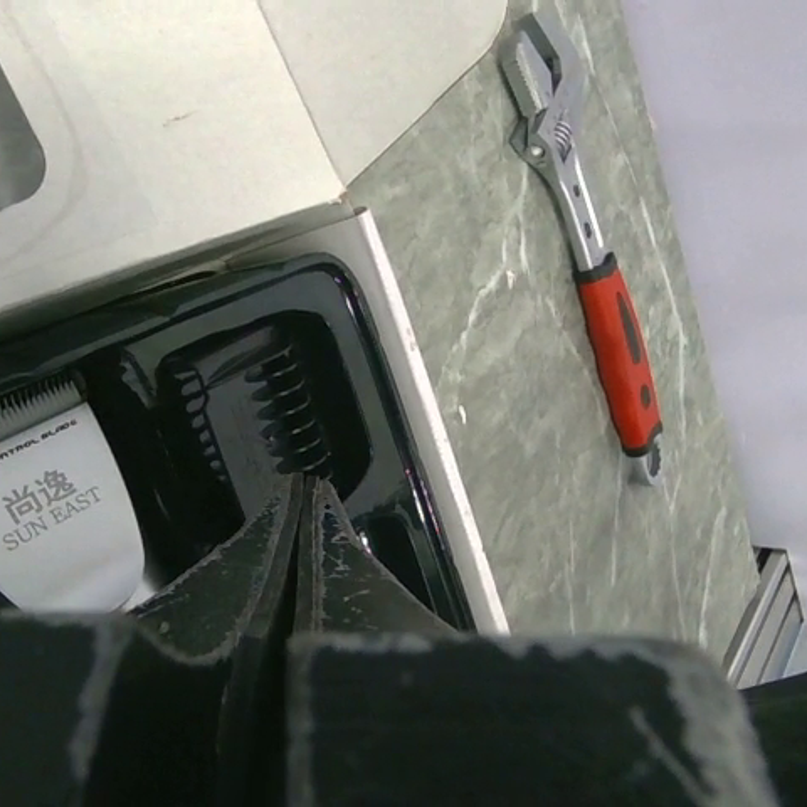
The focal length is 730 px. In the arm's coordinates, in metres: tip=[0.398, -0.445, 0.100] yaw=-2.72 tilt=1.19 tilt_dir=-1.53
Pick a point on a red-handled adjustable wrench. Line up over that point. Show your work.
Red-handled adjustable wrench: at (543, 76)
Where the gripper would land: (229, 495)
Error right in the image ≈ 0.184 m
Error up in the image ≈ 0.201 m
Image right, in the arm's axes = (cos(yaw), sin(yaw)) = (cos(-2.72), sin(-2.72)) = (-0.912, -0.409)
Image up, in the arm's axes = (-sin(yaw), cos(yaw)) = (0.409, -0.912)
Move = error right * image right + error up * image up = 0.184 * (-0.912, -0.409) + 0.201 * (0.409, -0.912) = (-0.086, -0.259) m
Target = tip + move = (0.398, -0.445) + (-0.086, -0.259) = (0.312, -0.704) m
Distance to move = sqrt((-0.086)^2 + (-0.259)^2) = 0.273 m
Already lined up (within 0.02 m)? 0.273 >= 0.02, so no
